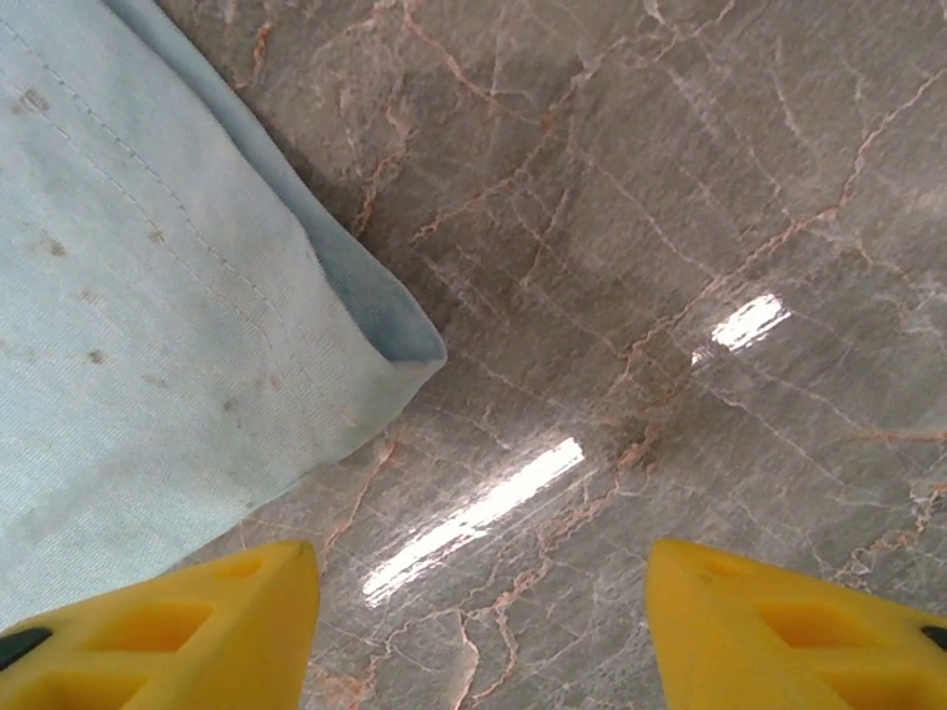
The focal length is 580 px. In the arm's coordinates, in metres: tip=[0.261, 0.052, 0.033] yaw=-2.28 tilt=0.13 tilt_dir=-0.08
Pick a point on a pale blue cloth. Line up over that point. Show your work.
Pale blue cloth: pixel (196, 355)
Where the gripper would land: (489, 494)
Error right in the picture ≈ -0.053 m
Error up in the picture ≈ 0.028 m
Picture right, in the arm's axes = (cos(yaw), sin(yaw)) = (cos(-2.28), sin(-2.28)) = (-0.651, -0.759)
Picture up, in the arm's axes = (-sin(yaw), cos(yaw)) = (0.759, -0.651)
Move = error right · picture right + error up · picture up = -0.053 · (-0.651, -0.759) + 0.028 · (0.759, -0.651) = (0.056, 0.022) m
Target = tip + move = (0.261, 0.052) + (0.056, 0.022) = (0.317, 0.074) m
Length of the move = √(0.056² + 0.022²) = 0.060 m
Lined up before moving (within 0.02 m)? 0.060 ≥ 0.02, so no
